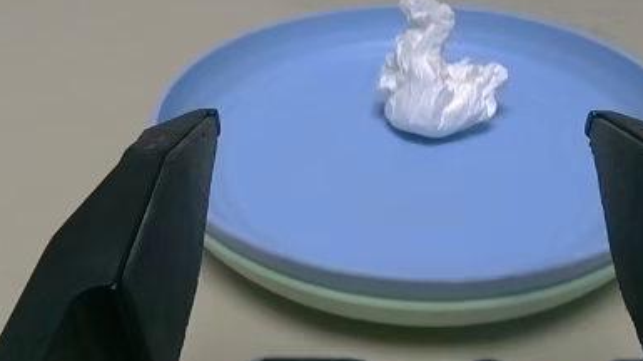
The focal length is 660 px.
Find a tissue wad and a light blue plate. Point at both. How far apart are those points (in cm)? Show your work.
Tissue wad: at (440, 76), depth ≈ 25.8 cm
Light blue plate: at (309, 176), depth ≈ 24.5 cm
Gap across the image ≈ 6.3 cm
Depth gap = 25.8 - 24.5 = 1.3 cm
Total distance = √(gap across the image² + depth gap²) = √(6.3² + 1.3²) = 6.4 cm
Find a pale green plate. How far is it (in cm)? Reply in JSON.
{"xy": [408, 313], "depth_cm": 17.9}
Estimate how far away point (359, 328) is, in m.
0.196
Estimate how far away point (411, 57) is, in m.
0.255
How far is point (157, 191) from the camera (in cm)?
9.1
